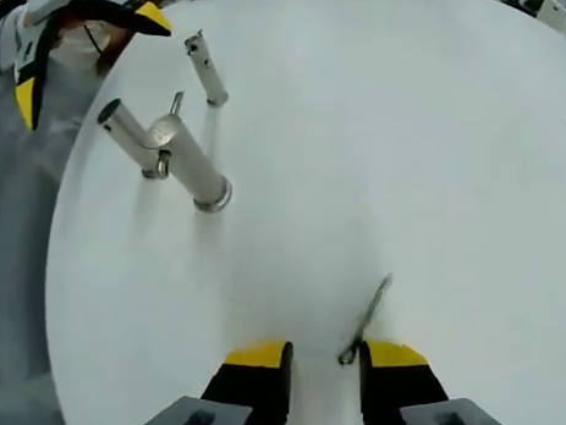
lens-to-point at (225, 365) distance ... 0.08 m
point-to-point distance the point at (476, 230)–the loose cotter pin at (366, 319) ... 0.09 m
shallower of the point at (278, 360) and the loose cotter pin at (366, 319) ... The point at (278, 360)
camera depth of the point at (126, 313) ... 0.14 m
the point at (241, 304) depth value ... 0.13 m
